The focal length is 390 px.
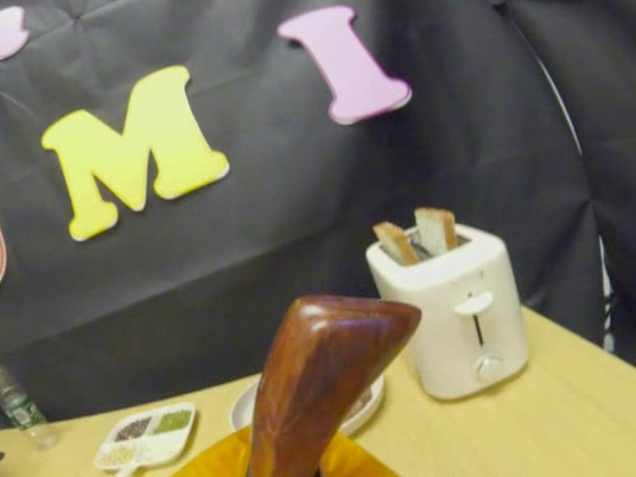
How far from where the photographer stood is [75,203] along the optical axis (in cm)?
66.4

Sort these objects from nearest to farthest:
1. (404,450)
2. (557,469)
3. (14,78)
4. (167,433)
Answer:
(557,469)
(404,450)
(167,433)
(14,78)

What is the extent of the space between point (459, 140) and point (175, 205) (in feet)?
1.846

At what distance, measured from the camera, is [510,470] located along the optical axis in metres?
0.232

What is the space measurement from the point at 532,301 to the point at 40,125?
1.174 m

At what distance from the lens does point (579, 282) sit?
0.739 metres

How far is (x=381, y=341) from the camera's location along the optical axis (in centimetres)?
7.7

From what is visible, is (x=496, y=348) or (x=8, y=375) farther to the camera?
(x=8, y=375)

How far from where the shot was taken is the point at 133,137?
0.667 metres

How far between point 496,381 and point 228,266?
0.500 metres

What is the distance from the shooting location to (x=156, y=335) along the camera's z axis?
0.681m

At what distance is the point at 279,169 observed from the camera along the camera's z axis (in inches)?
26.55

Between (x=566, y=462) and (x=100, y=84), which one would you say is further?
(x=100, y=84)

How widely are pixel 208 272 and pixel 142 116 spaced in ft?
1.241

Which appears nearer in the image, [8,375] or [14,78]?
[8,375]

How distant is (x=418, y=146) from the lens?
2.250ft

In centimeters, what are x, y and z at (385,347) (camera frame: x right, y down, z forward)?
(1.5, 2.6, 7.8)

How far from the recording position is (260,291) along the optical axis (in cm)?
69.0

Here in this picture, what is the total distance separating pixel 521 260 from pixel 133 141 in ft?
2.730

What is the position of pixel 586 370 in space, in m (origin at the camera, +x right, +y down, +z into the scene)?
(0.292, 0.145, 0.308)

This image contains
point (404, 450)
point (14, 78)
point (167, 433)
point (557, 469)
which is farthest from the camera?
point (14, 78)

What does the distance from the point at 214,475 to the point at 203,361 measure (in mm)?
664

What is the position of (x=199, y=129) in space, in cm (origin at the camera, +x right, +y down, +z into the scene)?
(-21.6, -23.8, 67.1)
